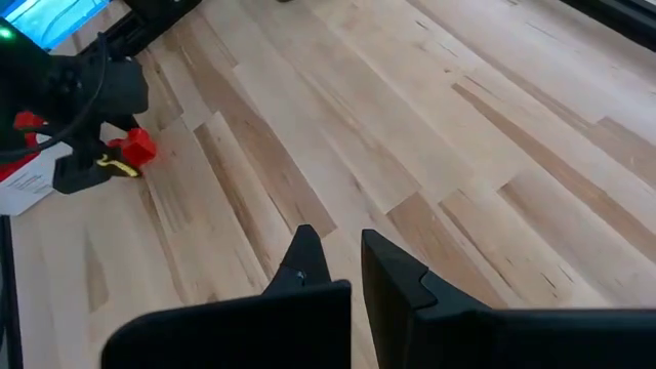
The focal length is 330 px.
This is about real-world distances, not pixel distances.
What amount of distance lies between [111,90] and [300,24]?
243 millimetres

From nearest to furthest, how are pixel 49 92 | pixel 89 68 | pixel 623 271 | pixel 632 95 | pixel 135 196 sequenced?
1. pixel 623 271
2. pixel 632 95
3. pixel 49 92
4. pixel 89 68
5. pixel 135 196

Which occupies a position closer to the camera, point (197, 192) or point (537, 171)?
point (537, 171)

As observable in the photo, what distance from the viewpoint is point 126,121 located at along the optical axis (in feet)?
1.416

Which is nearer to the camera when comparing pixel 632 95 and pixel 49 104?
pixel 632 95

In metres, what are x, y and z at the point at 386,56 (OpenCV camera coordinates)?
(0.060, -0.146, 0.382)

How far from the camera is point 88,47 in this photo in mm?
558

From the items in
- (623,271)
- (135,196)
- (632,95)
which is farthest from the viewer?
(135,196)

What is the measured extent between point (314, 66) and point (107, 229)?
0.336m

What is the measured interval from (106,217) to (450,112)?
0.443 metres

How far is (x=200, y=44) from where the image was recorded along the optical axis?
19.57 inches

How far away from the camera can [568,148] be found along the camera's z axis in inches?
11.34

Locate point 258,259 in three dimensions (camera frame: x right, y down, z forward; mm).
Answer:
(-78, 77, 344)

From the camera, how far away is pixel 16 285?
0.441m

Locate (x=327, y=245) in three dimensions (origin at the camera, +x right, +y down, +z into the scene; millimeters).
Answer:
(-7, 59, 327)

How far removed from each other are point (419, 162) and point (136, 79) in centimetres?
30.7

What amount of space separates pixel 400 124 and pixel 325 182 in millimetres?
99

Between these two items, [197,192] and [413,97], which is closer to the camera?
[413,97]

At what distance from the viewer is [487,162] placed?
306 mm

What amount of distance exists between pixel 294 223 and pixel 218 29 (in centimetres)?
33.8

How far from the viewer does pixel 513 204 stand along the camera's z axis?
287 mm

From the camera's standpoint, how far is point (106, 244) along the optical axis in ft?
1.369

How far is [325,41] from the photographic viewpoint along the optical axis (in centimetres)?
41.9
